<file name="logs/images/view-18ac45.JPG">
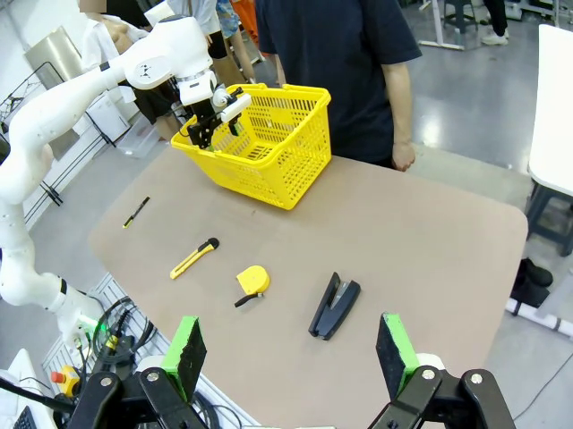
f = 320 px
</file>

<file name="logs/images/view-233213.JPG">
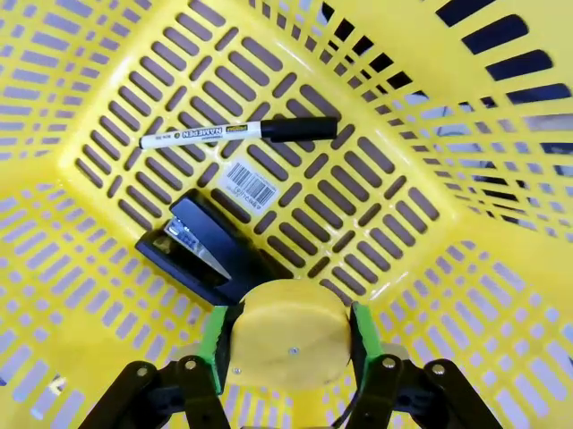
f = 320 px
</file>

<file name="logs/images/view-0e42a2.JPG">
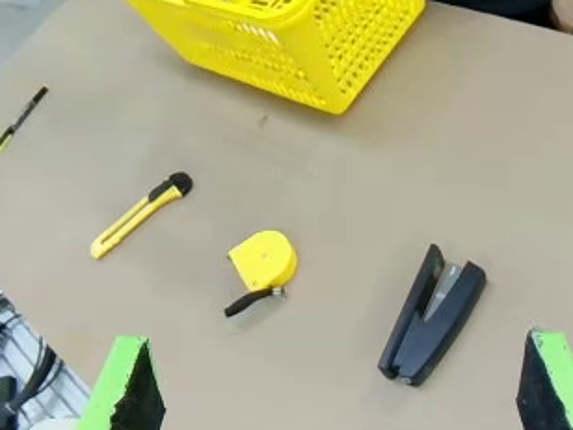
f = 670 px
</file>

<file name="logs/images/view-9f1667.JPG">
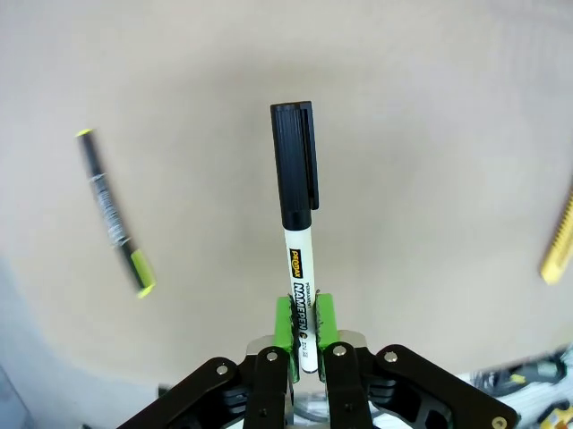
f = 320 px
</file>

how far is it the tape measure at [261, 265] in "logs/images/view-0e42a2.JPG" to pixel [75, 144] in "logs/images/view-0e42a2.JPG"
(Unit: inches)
15.9 in.

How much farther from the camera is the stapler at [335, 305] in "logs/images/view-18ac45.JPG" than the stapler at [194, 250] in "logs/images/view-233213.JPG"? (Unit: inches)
12.6 in.

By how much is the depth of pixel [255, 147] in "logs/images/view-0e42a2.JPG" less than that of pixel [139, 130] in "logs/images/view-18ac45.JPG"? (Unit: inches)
104.7 in.

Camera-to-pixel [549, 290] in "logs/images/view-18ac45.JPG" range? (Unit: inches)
45.6 in.

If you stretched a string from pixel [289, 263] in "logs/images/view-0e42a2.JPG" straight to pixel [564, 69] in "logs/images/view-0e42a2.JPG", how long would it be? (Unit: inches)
13.7 in.

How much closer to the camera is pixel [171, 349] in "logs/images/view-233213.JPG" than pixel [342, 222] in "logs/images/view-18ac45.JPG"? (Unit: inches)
19.3 in.

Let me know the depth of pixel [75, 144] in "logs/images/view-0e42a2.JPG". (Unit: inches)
35.8 in.

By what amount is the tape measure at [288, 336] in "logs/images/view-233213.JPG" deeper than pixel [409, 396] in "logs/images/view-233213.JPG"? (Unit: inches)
1.4 in.

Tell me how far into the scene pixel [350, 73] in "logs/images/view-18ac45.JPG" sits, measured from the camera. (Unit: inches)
31.0 in.

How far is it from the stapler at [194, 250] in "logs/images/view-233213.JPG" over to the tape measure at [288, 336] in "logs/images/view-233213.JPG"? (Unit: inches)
4.6 in.

